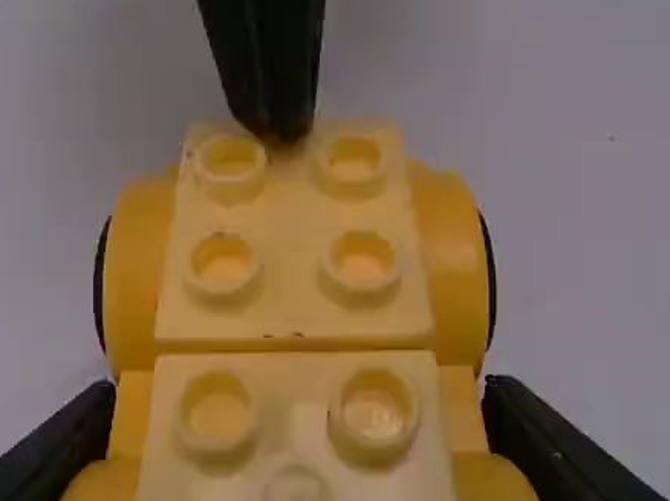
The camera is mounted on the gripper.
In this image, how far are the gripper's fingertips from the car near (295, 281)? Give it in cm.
3.4 centimeters

